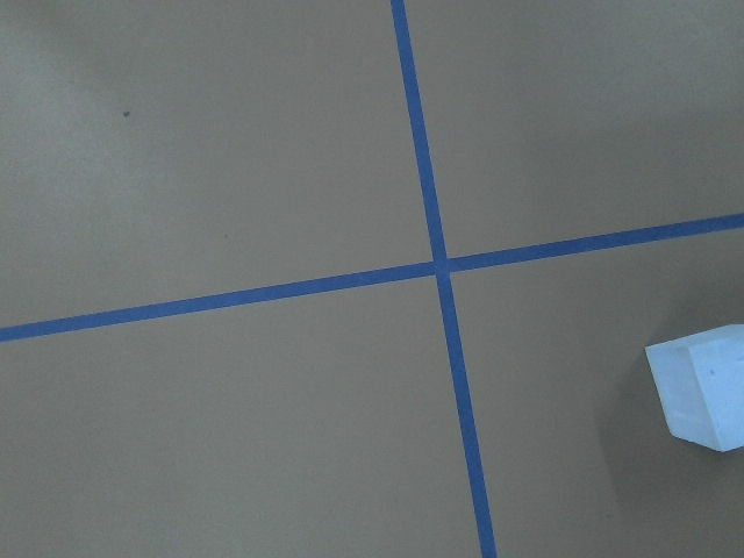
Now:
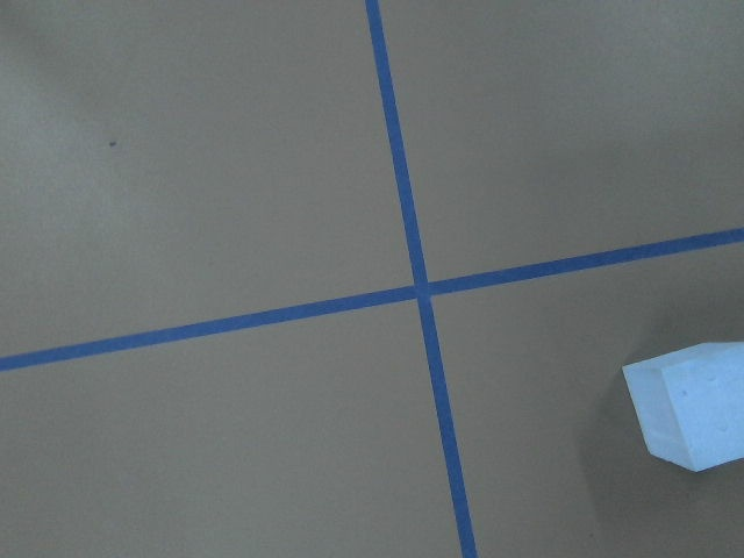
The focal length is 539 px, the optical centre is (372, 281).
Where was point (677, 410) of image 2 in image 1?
[704, 389]
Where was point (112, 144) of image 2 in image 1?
[126, 114]
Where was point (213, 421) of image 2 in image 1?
[226, 396]
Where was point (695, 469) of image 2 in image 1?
[721, 449]
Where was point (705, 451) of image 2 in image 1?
[732, 431]
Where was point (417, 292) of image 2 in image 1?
[436, 268]
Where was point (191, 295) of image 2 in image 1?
[205, 268]
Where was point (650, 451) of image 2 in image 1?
[672, 432]
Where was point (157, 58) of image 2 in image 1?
[173, 26]
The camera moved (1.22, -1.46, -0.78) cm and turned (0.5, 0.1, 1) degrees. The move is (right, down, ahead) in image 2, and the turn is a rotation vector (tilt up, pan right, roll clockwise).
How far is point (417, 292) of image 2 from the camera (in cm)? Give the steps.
In image 1: (436, 268)
Lens distortion: small
Without the rotation = (436, 268) rotated by (-0.5, -0.1, -1) degrees = (435, 272)
Parallax in y = 272 - 292 = -20 px
Pixels from centre = 272 - 281 = -9 px
Depth = (focal length × move down - pixels from centre × move ahead) / parallax = (539 × (-1.46) - (-9) × (-0.78)) / (-20) = (-786.94 - 7.02) / (-20) = -793.96 / (-20) = 39.7 cm
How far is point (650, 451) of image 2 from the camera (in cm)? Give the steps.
In image 1: (672, 432)
Lens distortion: small
Without the rotation = (672, 432) rotated by (-0.5, -0.1, -1) degrees = (674, 432)
Parallax in x = 674 - 650 = 24 px
Pixels from centre = 674 - 372 = 302 px
Depth = (focal length × move right - pixels from centre × move ahead) / parallax = (539 × 1.22 - 302 × (-0.78)) / 24 = (657.58 - (-235.56)) / 24 = 893.14 / 24 = 37.2 cm
